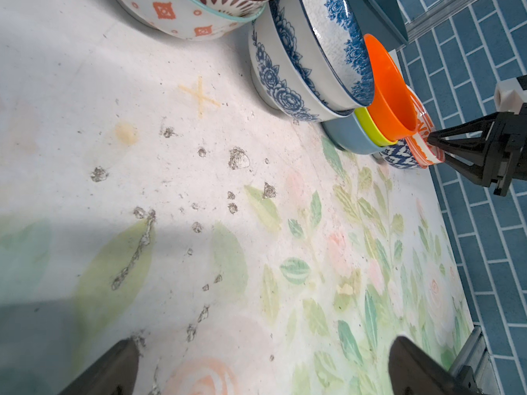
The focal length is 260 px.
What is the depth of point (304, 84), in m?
0.179
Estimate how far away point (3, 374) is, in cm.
9.0
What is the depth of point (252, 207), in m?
0.193
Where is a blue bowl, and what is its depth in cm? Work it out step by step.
Position in the image: (344, 130)
Endpoints: (341, 147), (362, 127)
Size in the image = √((362 − 341)² + (147 − 127)²) = 29 px
True size ≈ 3.3 cm
Depth = focal length × true size / size in the image = 260 × 3.3 / 29 = 29.6 cm
